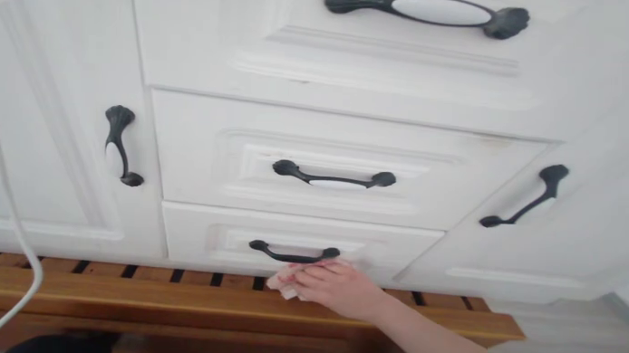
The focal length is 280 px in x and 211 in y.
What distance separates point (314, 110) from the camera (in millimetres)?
250

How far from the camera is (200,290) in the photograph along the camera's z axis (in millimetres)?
542

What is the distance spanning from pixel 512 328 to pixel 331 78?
28.55 inches

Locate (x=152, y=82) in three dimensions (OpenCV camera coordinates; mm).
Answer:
(-140, -107, 217)

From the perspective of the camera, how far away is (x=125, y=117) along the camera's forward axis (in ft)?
0.80

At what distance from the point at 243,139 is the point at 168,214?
20.7 centimetres

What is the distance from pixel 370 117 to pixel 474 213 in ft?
0.83

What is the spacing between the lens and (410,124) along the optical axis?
276 millimetres

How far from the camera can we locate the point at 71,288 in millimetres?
481

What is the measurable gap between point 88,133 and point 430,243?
0.50m

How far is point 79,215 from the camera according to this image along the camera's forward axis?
1.240 ft

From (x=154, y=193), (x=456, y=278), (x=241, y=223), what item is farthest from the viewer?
(x=456, y=278)

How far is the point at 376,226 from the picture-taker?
1.401ft

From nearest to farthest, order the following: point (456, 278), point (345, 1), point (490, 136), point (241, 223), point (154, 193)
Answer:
1. point (345, 1)
2. point (490, 136)
3. point (154, 193)
4. point (241, 223)
5. point (456, 278)

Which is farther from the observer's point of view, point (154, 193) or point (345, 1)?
point (154, 193)

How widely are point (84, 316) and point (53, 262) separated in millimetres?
143

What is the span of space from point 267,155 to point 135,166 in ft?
0.52

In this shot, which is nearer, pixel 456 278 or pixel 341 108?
pixel 341 108

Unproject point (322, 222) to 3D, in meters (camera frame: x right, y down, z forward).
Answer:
(0.009, 0.085, 0.412)

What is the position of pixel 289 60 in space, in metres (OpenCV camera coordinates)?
(-0.019, -0.119, 0.203)

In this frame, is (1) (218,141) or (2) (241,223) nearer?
(1) (218,141)

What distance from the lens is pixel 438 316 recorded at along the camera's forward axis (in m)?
0.61

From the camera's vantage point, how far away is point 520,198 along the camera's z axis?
385mm
